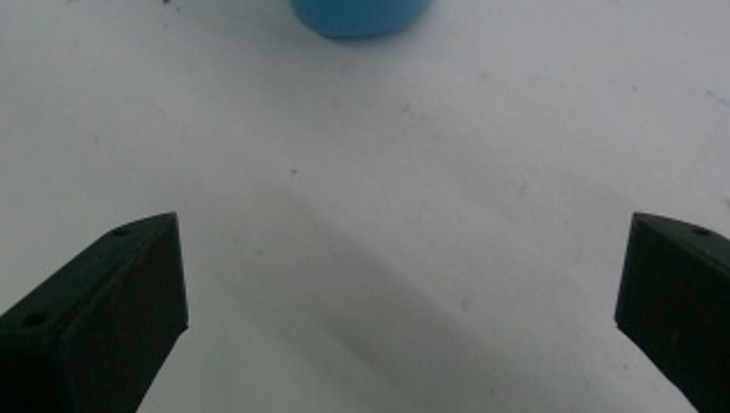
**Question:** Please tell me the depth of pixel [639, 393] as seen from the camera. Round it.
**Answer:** approx. 0.13m

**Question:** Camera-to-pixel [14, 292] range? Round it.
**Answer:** approx. 0.15m

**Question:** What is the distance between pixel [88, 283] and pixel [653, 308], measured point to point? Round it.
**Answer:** approx. 0.09m

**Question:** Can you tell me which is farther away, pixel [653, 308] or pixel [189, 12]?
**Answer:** pixel [189, 12]

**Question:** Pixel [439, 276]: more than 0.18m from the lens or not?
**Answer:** no

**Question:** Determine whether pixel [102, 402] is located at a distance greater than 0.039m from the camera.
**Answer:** yes

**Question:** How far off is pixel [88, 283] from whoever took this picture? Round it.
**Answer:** approx. 0.07m

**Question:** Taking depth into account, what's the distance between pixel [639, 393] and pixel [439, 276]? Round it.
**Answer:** approx. 0.06m

